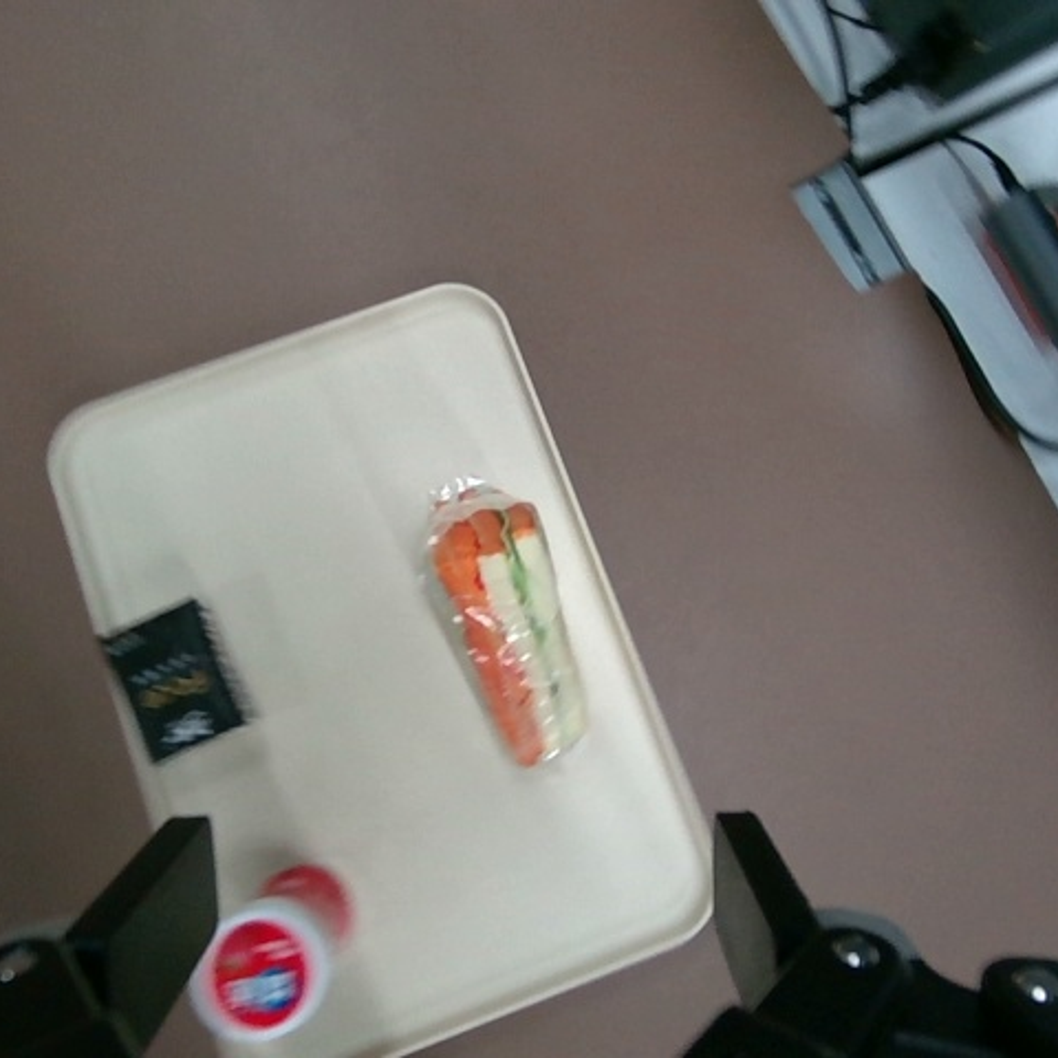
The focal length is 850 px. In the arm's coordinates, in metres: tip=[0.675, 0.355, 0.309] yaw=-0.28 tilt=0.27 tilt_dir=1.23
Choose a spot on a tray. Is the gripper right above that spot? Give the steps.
Tray: at (258, 483)
Spot straight below the gripper: (501, 716)
Gap right in the image ≈ -0.135 m
Gap up in the image ≈ 0.128 m
Image right, in the arm's axes = (cos(yaw), sin(yaw)) = (cos(-0.28), sin(-0.28)) = (0.961, -0.276)
Image up, in the arm's axes = (-sin(yaw), cos(yaw)) = (0.276, 0.961)
Move = gap right × image right + gap up × image up = -0.135 × (0.961, -0.276) + 0.128 × (0.276, 0.961) = (-0.094, 0.160) m
Goal = tip + move = (0.675, 0.355) + (-0.094, 0.160) = (0.581, 0.515) m
Distance to move = √((-0.094)² + 0.160²) = 0.186 m
Lined up (within 0.02 m)? 0.186 ≥ 0.02, so no
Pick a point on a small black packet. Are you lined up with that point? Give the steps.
Small black packet: at (166, 662)
Spot straight below the gripper: (501, 716)
Gap right in the image ≈ -0.171 m
Gap up in the image ≈ 0.030 m
Image right, in the arm's axes = (cos(yaw), sin(yaw)) = (cos(-0.28), sin(-0.28)) = (0.961, -0.276)
Image up, in the arm's axes = (-sin(yaw), cos(yaw)) = (0.276, 0.961)
Move = gap right × image right + gap up × image up = -0.171 × (0.961, -0.276) + 0.030 × (0.276, 0.961) = (-0.156, 0.076) m
Goal = tip + move = (0.675, 0.355) + (-0.156, 0.076) = (0.519, 0.431) m
Distance to move = √((-0.156)² + 0.076²) = 0.174 m
Lined up (within 0.02 m)? 0.174 ≥ 0.02, so no
